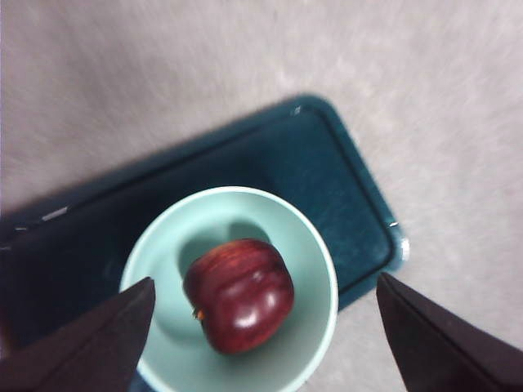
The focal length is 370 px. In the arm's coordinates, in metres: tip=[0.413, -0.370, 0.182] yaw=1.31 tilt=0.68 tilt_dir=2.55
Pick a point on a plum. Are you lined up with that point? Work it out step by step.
Plum: at (239, 295)
Spot straight below the gripper: (227, 292)
Gap right in the picture: about 0.007 m
Gap up in the picture: about -0.001 m
Picture right, in the arm's axes = (cos(yaw), sin(yaw)) = (cos(1.31), sin(1.31)) = (0.258, 0.966)
Picture up, in the arm's axes = (-sin(yaw), cos(yaw)) = (-0.966, 0.258)
Move = gap right * picture right + gap up * picture up = 0.007 * (0.258, 0.966) + (-0.001) * (-0.966, 0.258) = (0.003, 0.007) m
Target = tip + move = (0.413, -0.370) + (0.003, 0.007) = (0.416, -0.363) m
Length of the move = sqrt(0.003^2 + 0.007^2) = 0.008 m
Lined up (within 0.02 m)? 0.008 < 0.02, so yes
